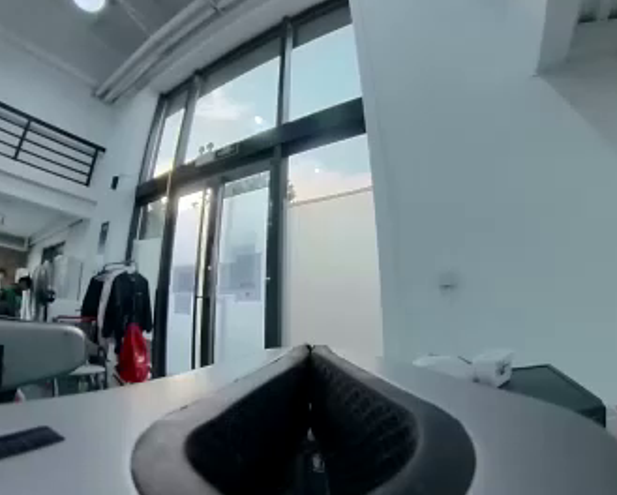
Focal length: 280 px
Query: From the camera's point of view, is pixel (169, 117) more than 3 m away?
Result: yes
Query: Which object lies further away from the lens, pixel (137, 135) or pixel (481, 184)?
Result: pixel (137, 135)
Query: Which is at less depth: pixel (374, 270) or pixel (132, 165)?
Result: pixel (374, 270)
Query: what depth is pixel (479, 171) at
Result: about 1.41 m
Query: Along the viewing direction, how far away is pixel (503, 175)?
Result: about 1.34 m
